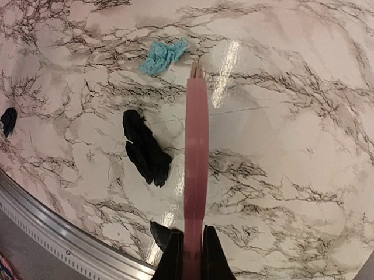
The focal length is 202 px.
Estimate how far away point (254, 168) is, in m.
0.24
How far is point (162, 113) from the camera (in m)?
0.26
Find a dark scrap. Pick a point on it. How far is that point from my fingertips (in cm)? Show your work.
Where the fingertips would meet: pixel (184, 240), depth ≈ 9.4 cm
Dark scrap: pixel (147, 148), depth ≈ 25.3 cm
Forward = object depth - fingertip depth = 25.3 - 9.4 = 15.9 cm
Right of the fingertips ≈ -4.6 cm
Down from the fingertips ≈ -3.8 cm
Straight-line distance = sqrt(forward^2 + right^2 + down^2) = sqrt(15.9^2 + (-4.6)^2 + (-3.8)^2) = 17.0 cm
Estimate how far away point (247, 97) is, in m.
0.23
